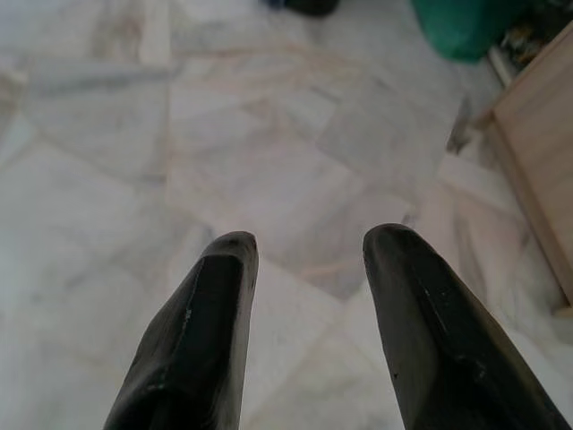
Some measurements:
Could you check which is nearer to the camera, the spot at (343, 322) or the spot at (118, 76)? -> spot at (343, 322)
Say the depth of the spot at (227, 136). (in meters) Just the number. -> 0.87
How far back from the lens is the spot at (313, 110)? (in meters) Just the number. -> 0.95
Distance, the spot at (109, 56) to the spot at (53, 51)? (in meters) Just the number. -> 0.13
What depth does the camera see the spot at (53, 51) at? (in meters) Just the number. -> 0.87
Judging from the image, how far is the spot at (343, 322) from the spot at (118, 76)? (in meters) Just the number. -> 0.78
